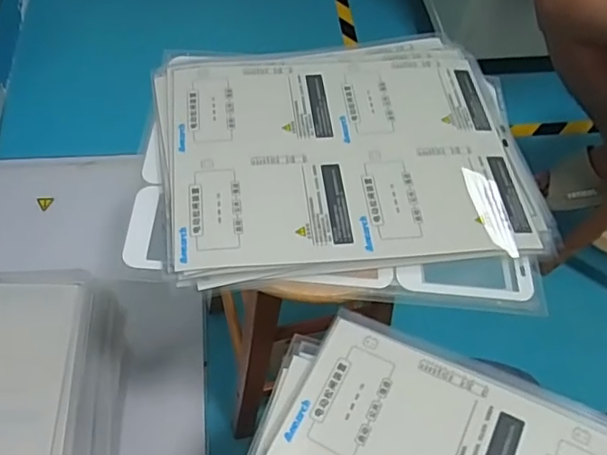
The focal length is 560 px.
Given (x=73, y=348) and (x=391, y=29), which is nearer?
(x=73, y=348)

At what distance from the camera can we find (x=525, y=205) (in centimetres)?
61.2

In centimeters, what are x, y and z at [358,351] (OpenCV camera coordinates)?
(5.2, 11.8, 53.9)

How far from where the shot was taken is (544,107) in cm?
152.6

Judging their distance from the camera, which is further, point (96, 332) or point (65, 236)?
point (65, 236)

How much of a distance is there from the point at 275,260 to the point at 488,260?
21.5 centimetres

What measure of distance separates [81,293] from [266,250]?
42.6 cm

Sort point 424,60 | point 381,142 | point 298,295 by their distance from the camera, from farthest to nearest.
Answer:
point 424,60
point 381,142
point 298,295

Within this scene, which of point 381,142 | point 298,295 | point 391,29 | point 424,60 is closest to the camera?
point 298,295

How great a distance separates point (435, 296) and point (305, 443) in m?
0.187

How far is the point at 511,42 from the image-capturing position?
1260 mm

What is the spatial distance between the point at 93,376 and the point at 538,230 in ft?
2.125

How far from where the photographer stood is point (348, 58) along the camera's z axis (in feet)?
2.327

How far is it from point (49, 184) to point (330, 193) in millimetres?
992

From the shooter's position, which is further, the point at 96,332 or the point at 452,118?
the point at 96,332

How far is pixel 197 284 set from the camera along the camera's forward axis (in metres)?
0.539

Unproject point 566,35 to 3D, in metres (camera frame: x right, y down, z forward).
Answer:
(0.370, -0.271, 0.827)

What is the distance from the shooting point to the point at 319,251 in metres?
0.561

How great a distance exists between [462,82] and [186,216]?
0.378 metres

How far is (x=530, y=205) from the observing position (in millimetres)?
611

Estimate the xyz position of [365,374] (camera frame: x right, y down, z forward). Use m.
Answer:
(0.056, 0.136, 0.527)

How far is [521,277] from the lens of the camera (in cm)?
57.8

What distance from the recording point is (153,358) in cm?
125.4
